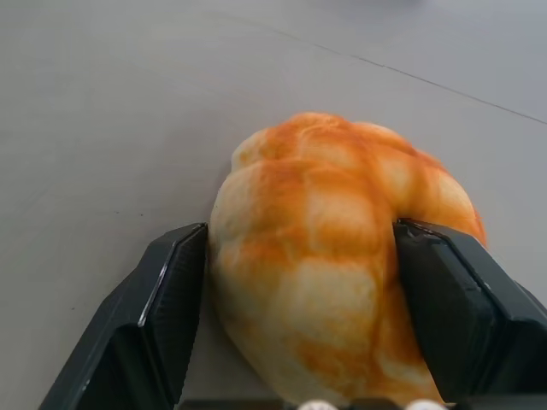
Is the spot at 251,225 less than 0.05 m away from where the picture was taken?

Nope.

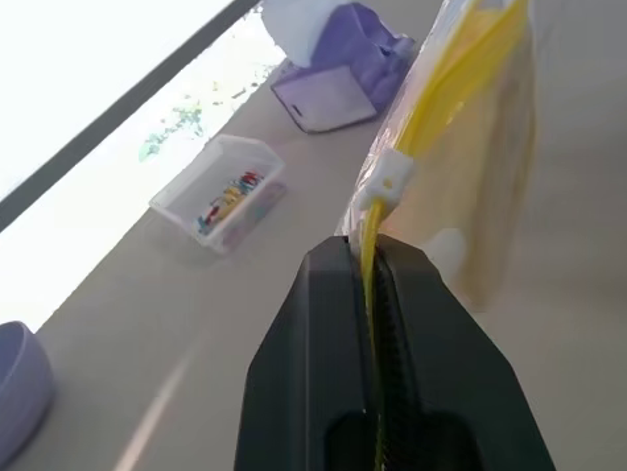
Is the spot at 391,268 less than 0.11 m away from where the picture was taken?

Yep.

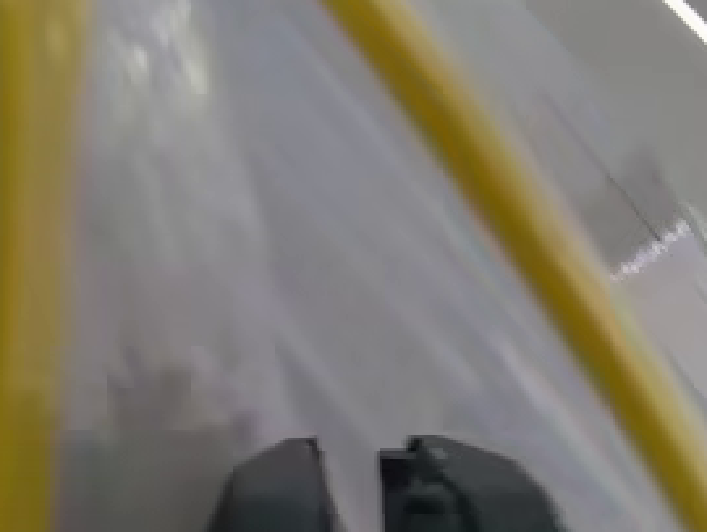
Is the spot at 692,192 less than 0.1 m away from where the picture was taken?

Nope.

